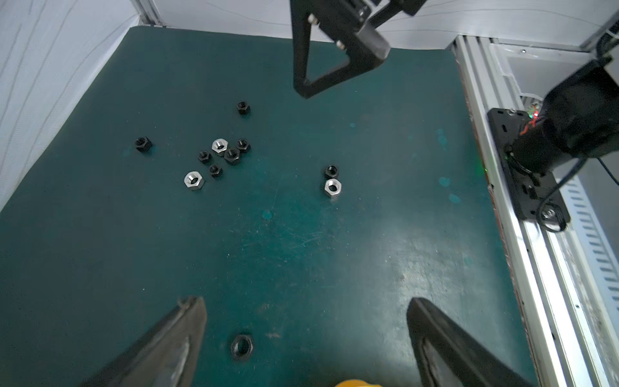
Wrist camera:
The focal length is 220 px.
**For the next grasp on the silver nut @ (194, 182), shift left or shift right?**
left

**Is the black nut @ (142, 143) inside 80cm of the manipulator's finger tips? (yes/no)**
yes

**Forward distance along the gripper's axis, fingertips to the silver nut @ (194, 182)? Report lengths in cm. No need to be exact. Number only.**
23

